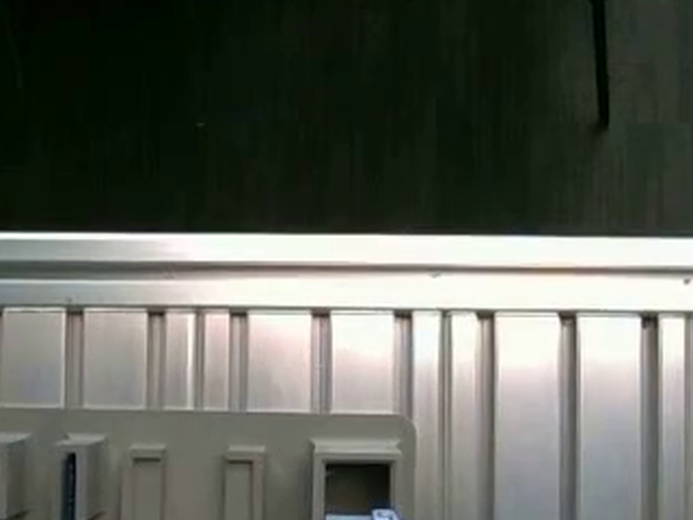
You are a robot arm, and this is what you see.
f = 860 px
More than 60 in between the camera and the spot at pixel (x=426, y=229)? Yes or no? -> no
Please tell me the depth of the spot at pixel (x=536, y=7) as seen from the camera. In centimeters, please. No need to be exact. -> roughly 124 cm
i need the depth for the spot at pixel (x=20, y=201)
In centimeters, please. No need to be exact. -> roughly 121 cm
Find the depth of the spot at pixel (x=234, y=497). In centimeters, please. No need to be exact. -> roughly 38 cm
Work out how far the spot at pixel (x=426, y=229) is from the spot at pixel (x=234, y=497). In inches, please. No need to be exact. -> roughly 33 in
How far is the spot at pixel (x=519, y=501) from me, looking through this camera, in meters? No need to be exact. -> roughly 0.40 m
